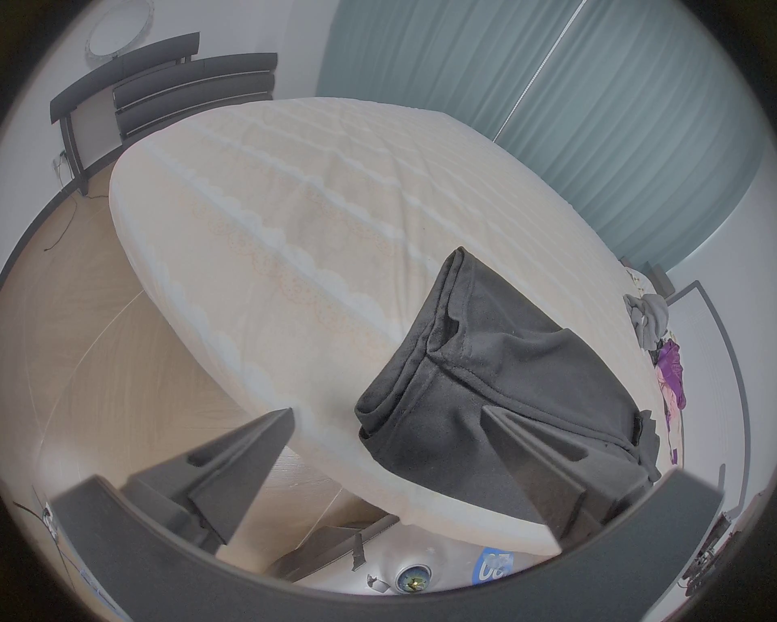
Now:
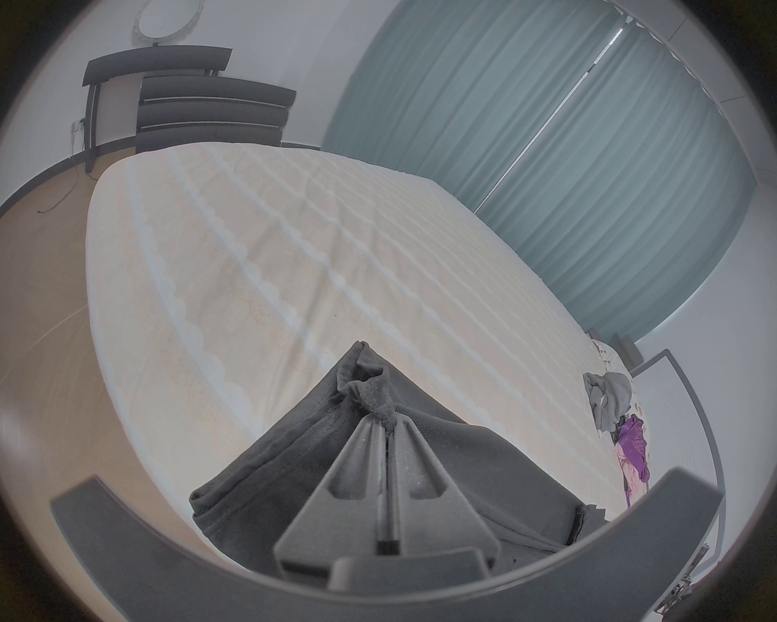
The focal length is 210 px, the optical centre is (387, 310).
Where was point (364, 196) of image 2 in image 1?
[396, 130]
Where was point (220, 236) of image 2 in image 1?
[287, 171]
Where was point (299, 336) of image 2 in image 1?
[402, 246]
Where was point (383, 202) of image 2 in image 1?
[415, 134]
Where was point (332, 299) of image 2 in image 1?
[416, 215]
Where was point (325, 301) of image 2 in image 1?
[410, 217]
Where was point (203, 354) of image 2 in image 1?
[318, 271]
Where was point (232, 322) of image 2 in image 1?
[336, 239]
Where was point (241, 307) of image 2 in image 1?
[339, 226]
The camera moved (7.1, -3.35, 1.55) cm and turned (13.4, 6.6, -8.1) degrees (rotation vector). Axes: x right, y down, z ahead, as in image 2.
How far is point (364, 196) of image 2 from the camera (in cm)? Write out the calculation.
In image 1: (396, 130)
Lens distortion: too large to triangulate
Estimated depth: about 42.5 cm
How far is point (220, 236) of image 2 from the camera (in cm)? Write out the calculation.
In image 1: (287, 171)
Lens distortion: too large to triangulate
Estimated depth: about 17.8 cm
